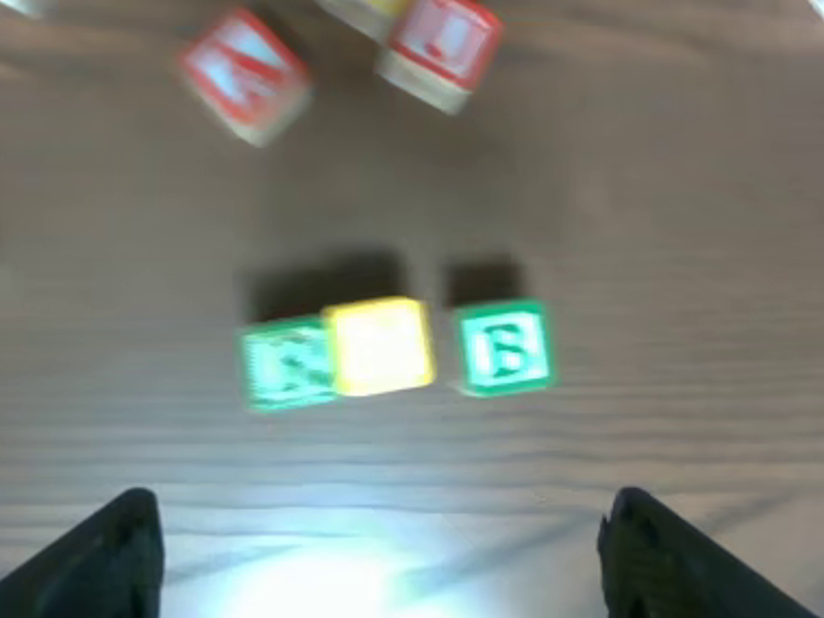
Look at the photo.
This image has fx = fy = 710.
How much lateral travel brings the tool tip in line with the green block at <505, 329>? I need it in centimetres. right: 4.5 centimetres
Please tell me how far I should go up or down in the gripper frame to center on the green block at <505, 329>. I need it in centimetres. down: 5.1 centimetres
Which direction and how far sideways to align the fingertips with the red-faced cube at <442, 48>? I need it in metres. right: 0.023 metres
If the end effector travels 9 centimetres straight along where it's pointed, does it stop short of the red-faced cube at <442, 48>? yes
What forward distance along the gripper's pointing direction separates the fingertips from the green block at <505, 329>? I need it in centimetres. 14.1 centimetres
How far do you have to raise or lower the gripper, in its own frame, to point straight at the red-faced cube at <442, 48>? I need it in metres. up: 0.036 metres
